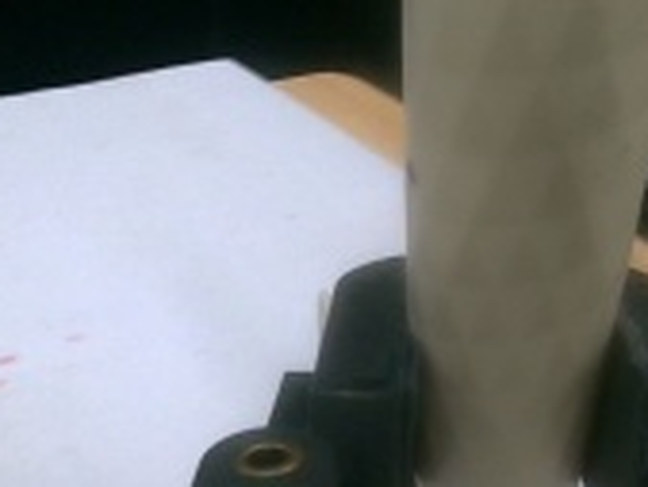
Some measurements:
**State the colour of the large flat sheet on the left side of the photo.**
The large flat sheet is white.

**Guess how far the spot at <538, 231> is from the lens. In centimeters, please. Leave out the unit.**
7.3

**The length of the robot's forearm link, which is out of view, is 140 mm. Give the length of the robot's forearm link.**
The robot's forearm link is 140 mm long.

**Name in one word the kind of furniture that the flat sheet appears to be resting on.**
Table

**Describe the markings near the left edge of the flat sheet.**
Small, faint red marks

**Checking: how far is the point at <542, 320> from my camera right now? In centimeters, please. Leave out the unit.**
7.8

